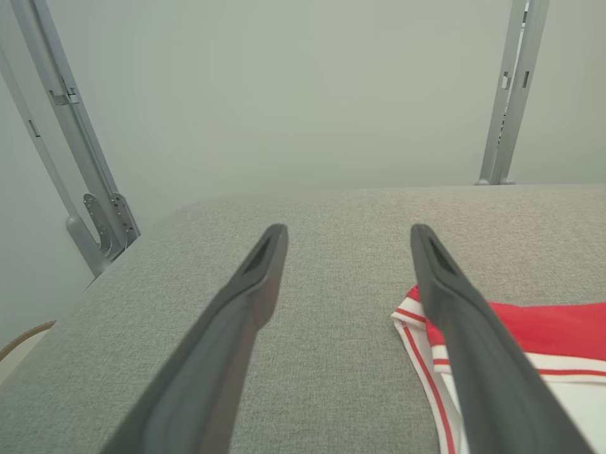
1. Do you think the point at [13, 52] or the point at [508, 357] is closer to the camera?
I'd say the point at [508, 357].
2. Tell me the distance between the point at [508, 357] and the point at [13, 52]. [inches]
That's roughly 35.9 in.
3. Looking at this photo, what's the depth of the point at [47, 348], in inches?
Estimated at 11.6 in.
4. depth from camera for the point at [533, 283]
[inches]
About 10.2 in from the camera.
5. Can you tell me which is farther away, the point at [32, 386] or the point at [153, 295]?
The point at [153, 295], it's more distant.
